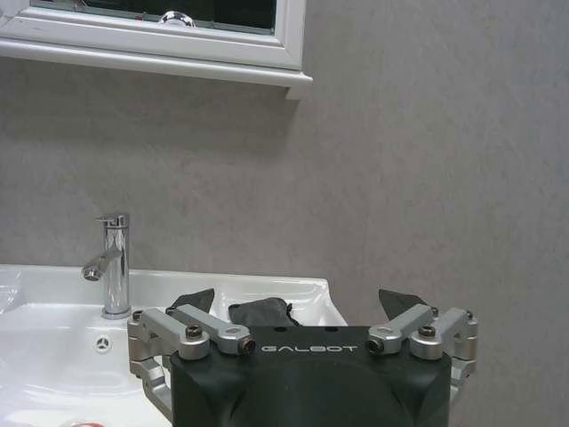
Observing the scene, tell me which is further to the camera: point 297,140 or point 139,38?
point 297,140

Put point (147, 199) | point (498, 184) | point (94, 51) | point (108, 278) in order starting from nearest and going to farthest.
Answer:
point (94, 51), point (108, 278), point (147, 199), point (498, 184)

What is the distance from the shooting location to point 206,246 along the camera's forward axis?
27.79 inches

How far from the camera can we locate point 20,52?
0.532 metres

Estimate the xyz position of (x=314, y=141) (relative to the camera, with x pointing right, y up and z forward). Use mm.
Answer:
(70, 154, 707)

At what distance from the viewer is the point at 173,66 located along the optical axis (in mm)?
561

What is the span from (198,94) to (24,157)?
34.9 centimetres

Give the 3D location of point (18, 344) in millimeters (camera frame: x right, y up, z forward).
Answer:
(-426, -206, 562)

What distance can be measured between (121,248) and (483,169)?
2.477ft

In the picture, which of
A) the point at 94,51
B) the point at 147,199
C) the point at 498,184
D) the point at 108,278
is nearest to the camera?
the point at 94,51

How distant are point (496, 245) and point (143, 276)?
2.504 feet

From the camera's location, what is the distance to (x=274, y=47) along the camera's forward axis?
569mm

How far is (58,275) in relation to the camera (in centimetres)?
65.5

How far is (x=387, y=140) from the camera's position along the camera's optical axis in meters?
0.724

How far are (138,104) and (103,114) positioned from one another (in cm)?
6.8

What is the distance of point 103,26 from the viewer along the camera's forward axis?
54.0cm

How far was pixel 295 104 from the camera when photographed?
0.694m

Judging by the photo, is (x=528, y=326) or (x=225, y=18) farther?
(x=528, y=326)

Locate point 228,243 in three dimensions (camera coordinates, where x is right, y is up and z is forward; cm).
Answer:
(-10.4, -5.2, 71.0)

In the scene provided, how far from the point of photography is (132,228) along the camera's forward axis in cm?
68.7

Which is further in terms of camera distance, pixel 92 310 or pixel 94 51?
pixel 92 310

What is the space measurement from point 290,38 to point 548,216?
69.8 centimetres

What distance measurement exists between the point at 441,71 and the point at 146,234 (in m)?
0.693
